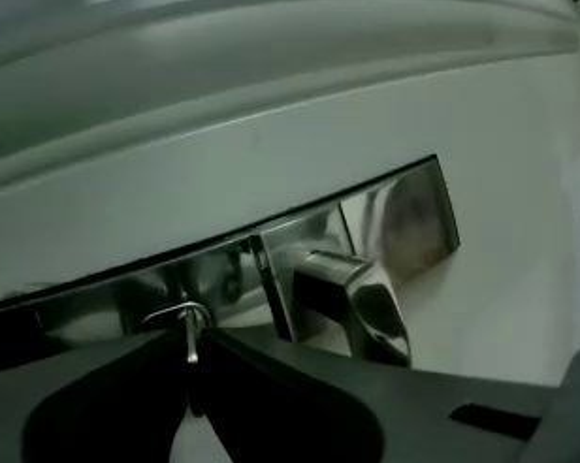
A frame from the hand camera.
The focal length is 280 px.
estimated depth of the shiny metal lock plate located at 142,296	12.2 cm.
the lever handle located at 360,296 range from camera	11.2 cm.
estimated depth of pixel 328,162	17.2 cm.
depth of pixel 144,159	13.0 cm.
nearer of pixel 283,38 and pixel 104,311	Pixel 104,311.
deeper of pixel 304,64 and pixel 183,29	Pixel 304,64.
the shiny metal lock plate located at 142,296 to pixel 328,162 dist	12.7 cm.
sensor-to-pixel 247,91 distance	16.3 cm.
